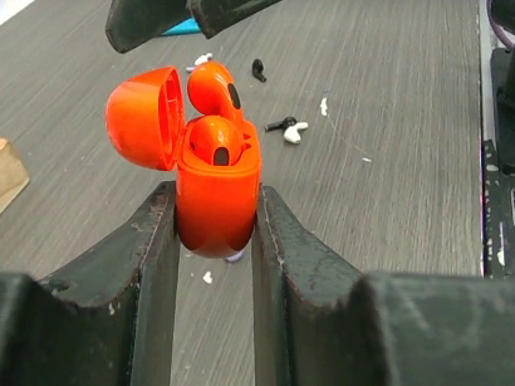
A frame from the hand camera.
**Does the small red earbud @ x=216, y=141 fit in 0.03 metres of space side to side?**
Yes

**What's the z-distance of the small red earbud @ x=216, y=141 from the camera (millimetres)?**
116 millimetres from the camera.

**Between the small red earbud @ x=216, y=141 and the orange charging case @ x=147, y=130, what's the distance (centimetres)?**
Somewhere around 1.6 centimetres.

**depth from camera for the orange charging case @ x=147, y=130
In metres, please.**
Roughly 0.112 metres from the viewpoint.

